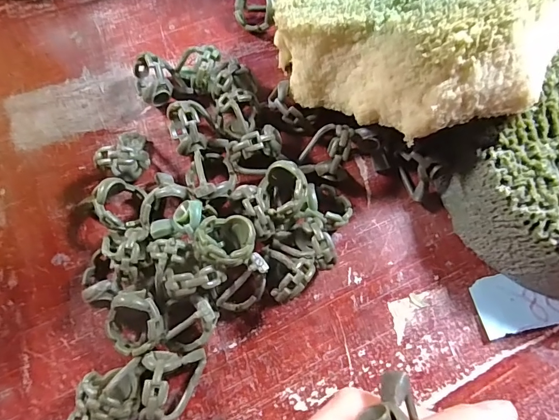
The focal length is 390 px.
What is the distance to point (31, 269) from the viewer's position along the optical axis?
0.18m

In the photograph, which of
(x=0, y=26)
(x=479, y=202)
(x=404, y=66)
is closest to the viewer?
(x=404, y=66)

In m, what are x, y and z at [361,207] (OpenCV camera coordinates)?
(0.041, -0.001, 0.197)

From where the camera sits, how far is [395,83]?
15.5 centimetres

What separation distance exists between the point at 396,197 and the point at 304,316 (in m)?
0.07

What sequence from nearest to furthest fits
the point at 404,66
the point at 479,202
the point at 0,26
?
the point at 404,66
the point at 479,202
the point at 0,26

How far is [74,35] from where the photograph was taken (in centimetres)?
22.1

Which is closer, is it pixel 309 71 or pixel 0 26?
pixel 309 71

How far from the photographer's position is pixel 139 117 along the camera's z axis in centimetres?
20.9

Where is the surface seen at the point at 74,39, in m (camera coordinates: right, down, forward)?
(-0.118, -0.098, 0.221)

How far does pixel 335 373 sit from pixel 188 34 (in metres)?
0.20

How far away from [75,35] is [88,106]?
48mm

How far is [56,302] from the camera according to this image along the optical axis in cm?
18.1

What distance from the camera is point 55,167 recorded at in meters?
0.20

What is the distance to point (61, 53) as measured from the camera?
21.8 cm

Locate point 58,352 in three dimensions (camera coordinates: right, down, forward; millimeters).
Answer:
(-98, 63, 175)

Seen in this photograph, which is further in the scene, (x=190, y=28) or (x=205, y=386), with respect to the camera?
(x=190, y=28)

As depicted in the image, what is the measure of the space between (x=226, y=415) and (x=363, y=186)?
123 millimetres

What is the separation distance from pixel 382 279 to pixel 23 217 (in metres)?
0.18

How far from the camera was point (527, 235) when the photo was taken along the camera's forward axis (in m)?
0.16

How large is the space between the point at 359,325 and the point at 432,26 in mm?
127

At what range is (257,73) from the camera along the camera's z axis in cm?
21.6
